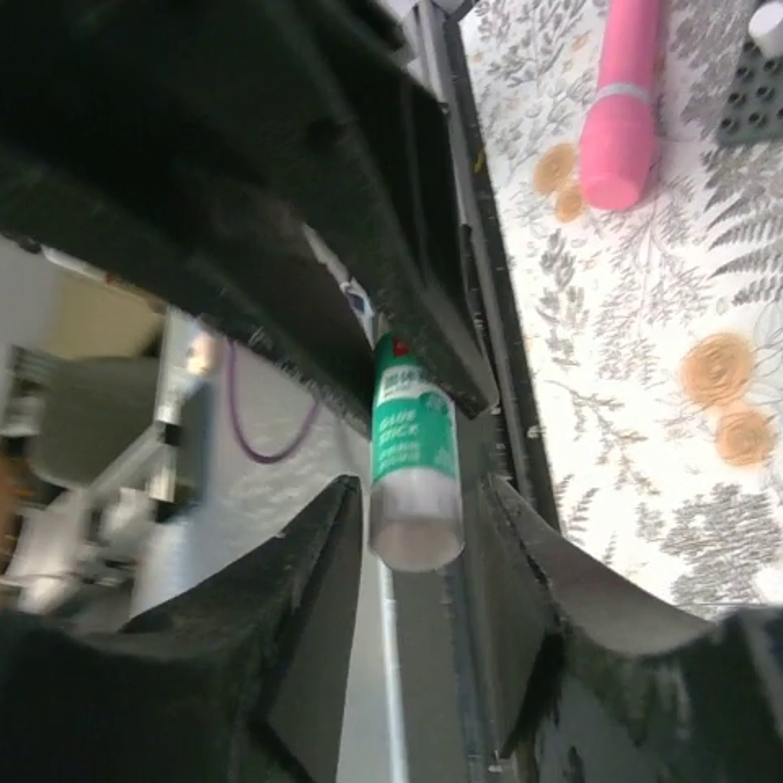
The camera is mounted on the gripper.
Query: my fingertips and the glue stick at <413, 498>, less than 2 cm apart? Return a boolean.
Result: True
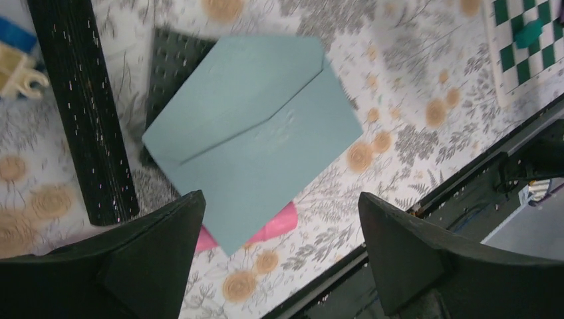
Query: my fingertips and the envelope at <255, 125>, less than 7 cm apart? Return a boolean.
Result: False
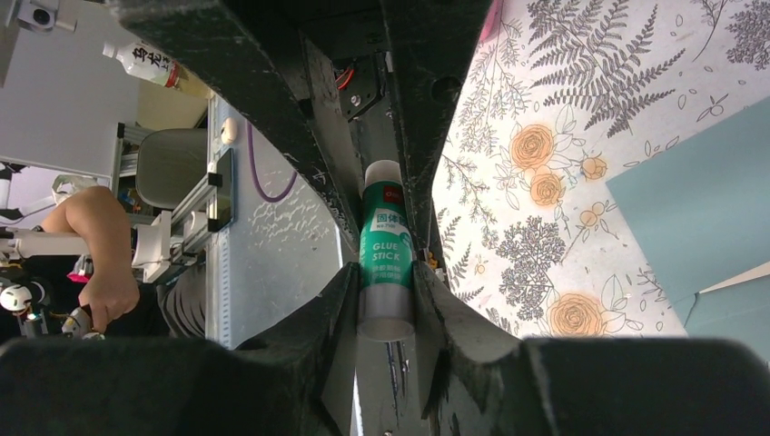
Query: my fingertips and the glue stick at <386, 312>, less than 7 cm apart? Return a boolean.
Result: True
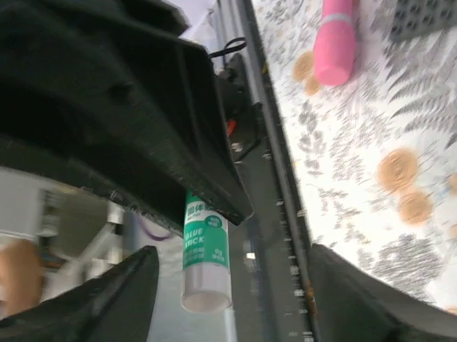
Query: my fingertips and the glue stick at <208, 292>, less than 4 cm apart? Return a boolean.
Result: True
